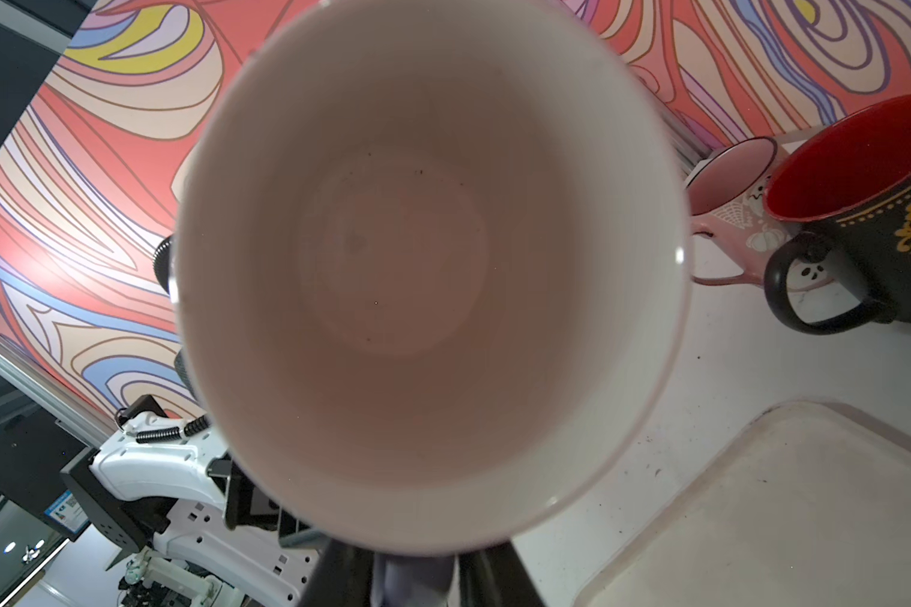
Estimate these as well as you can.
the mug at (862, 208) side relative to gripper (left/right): Right
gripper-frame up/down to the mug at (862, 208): Up by 4 mm
